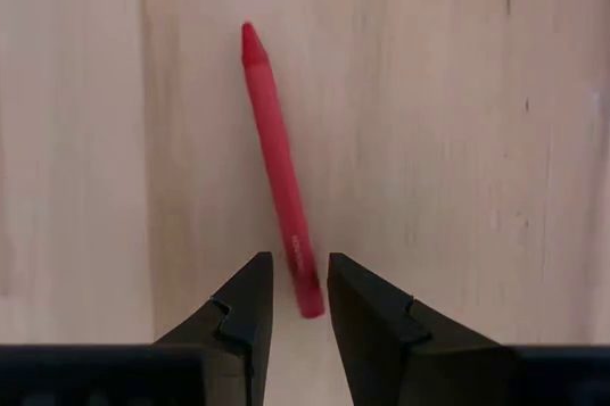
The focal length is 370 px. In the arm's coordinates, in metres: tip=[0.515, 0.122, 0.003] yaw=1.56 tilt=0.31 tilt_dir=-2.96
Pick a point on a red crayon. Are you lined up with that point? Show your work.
Red crayon: pixel (278, 167)
Where the gripper would land: (305, 265)
Offset right in the picture ≈ -0.008 m
Offset up in the picture ≈ 0.028 m
Picture right, in the arm's axes = (cos(yaw), sin(yaw)) = (cos(1.56), sin(1.56)) = (0.011, 1.000)
Picture up, in the arm's axes = (-sin(yaw), cos(yaw)) = (-1.000, 0.011)
Move = offset right × picture right + offset up × picture up = -0.008 × (0.011, 1.000) + 0.028 × (-1.000, 0.011) = (-0.028, -0.008) m
Goal = tip + move = (0.515, 0.122) + (-0.028, -0.008) = (0.487, 0.114) m
Length of the move = √((-0.028)² + (-0.008)²) = 0.029 m
Lined up (within 0.02 m)? 0.029 ≥ 0.02, so no
